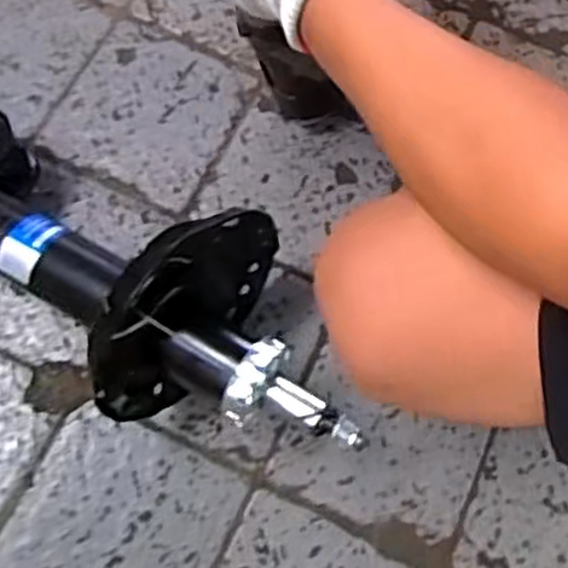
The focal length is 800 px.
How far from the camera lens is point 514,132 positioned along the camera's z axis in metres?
0.33

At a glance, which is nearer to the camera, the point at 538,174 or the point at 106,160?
the point at 538,174

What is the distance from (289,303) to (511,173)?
387 mm

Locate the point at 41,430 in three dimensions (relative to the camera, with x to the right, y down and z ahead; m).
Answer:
(-0.181, 0.104, 0.677)

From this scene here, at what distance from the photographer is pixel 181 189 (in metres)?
0.72

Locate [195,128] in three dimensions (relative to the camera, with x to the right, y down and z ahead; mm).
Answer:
(-80, -144, 731)

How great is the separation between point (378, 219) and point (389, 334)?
0.06 meters

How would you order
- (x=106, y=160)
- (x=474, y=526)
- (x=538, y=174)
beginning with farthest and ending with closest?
(x=106, y=160) → (x=474, y=526) → (x=538, y=174)

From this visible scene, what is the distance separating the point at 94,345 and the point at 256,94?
0.947ft

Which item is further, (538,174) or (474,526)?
(474,526)

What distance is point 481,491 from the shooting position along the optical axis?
0.65 metres

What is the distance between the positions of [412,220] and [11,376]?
0.39 m

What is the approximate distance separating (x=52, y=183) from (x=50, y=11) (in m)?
0.18

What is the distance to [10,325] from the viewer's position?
2.272 ft

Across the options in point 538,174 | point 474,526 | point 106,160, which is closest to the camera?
point 538,174

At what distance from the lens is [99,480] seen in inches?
26.25

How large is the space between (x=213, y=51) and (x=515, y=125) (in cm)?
47.4

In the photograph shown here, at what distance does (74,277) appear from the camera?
60.4cm

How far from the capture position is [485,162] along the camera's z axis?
0.33m

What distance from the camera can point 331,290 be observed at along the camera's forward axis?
441mm

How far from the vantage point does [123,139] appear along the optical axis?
731 millimetres

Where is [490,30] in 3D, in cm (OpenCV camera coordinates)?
(20.2, -24.9, 74.1)
